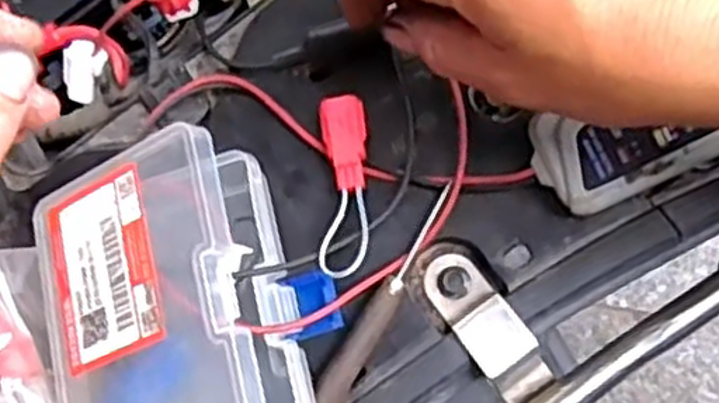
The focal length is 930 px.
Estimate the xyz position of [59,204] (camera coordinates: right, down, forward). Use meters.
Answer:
(-0.122, 0.001, 0.377)

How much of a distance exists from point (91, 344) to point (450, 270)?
14.6 cm

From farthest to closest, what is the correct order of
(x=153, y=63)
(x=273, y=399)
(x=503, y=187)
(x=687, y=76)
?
1. (x=153, y=63)
2. (x=503, y=187)
3. (x=273, y=399)
4. (x=687, y=76)

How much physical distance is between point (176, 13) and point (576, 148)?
0.617ft

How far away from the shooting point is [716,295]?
1.229 ft

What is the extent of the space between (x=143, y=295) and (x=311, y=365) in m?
0.08

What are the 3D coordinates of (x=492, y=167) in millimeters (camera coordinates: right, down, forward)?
(56, -14, 396)

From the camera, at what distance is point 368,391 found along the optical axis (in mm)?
375

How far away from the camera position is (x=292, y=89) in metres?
0.40

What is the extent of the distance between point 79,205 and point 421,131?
0.14 m

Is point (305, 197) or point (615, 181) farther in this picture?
point (305, 197)

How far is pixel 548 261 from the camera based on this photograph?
0.37 metres

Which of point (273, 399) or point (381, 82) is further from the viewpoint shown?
point (381, 82)

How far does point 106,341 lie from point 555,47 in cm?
19.6

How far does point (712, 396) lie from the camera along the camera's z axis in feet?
2.19

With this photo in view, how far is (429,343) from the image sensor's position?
374 mm

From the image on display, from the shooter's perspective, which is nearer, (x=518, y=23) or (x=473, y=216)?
(x=518, y=23)

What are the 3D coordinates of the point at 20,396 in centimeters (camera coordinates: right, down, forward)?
(-13.1, 7.5, 35.8)

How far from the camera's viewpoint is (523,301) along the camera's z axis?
1.219 feet

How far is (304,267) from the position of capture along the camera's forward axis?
382 mm

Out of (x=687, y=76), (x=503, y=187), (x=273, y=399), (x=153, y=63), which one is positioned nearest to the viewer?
(x=687, y=76)

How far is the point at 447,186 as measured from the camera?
0.38 metres

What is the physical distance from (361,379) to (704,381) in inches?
15.36
